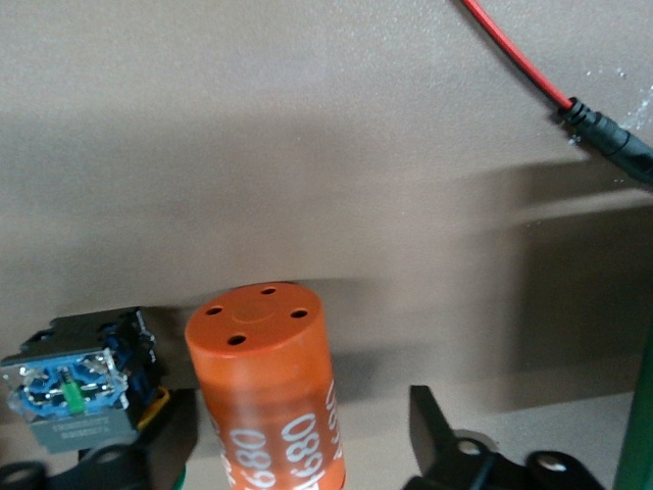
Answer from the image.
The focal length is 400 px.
- Is distance camera to point (582, 200) smaller than 3 inches? (yes/no)
- No.
- Is point (39, 414) or point (384, 395) the nearer one?
- Point (39, 414).
- Tell me the distance from the camera to point (508, 15).
- 4.8 inches.
- Is point (138, 123) out past 11 inches from the camera? (yes/no)
- No.
